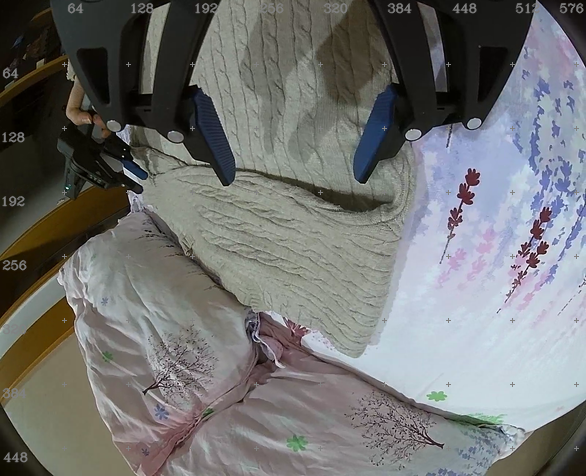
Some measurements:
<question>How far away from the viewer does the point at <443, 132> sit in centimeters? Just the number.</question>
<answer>8.7</answer>
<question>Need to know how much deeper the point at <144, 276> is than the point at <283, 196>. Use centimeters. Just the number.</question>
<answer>16.7</answer>
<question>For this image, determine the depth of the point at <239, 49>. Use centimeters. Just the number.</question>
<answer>11.9</answer>
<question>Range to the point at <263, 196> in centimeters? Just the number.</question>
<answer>17.5</answer>
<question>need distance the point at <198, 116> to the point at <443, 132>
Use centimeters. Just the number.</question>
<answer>11.3</answer>
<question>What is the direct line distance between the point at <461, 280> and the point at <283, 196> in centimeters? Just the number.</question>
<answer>13.7</answer>
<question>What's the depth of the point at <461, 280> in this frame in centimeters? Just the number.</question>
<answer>11.6</answer>
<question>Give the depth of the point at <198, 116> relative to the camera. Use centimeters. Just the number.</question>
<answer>6.8</answer>
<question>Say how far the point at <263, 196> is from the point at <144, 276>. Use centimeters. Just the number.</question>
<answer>29.9</answer>
